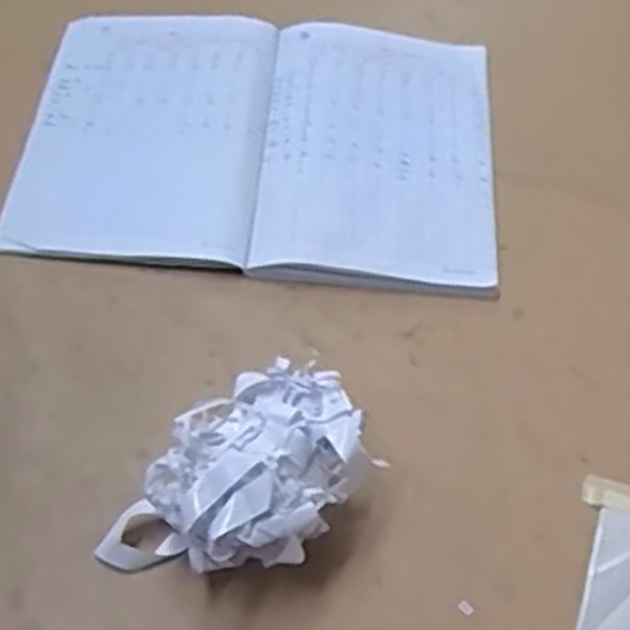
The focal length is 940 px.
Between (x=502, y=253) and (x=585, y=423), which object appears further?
(x=502, y=253)

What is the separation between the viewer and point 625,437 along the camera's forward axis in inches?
22.70

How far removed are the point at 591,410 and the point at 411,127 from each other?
25.5cm

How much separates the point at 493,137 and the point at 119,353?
32.3cm

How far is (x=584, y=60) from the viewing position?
0.808m

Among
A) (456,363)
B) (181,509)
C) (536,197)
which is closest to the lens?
(181,509)

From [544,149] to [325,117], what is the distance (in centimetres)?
16.7

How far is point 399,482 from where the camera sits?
1.802ft

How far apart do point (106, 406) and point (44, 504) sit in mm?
74

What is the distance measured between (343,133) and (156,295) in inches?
7.40

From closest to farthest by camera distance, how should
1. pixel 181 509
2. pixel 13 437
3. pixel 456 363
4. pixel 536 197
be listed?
pixel 181 509
pixel 13 437
pixel 456 363
pixel 536 197

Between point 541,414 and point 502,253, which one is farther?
point 502,253

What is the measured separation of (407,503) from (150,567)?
150mm

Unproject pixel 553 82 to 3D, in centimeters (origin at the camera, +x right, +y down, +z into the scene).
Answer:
(19.2, -18.7, 77.3)

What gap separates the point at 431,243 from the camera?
652 millimetres

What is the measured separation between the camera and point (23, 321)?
23.80 inches

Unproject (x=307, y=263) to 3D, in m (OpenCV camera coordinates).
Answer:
(-0.005, -0.034, 0.635)

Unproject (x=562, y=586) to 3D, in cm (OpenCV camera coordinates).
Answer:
(13.7, 15.0, 51.6)

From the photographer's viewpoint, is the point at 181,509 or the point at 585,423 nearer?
the point at 181,509

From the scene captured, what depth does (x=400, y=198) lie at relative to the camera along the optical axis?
673 millimetres

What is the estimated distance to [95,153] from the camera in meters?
0.681

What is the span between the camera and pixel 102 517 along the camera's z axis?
0.525m

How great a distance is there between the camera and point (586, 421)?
1.915 ft
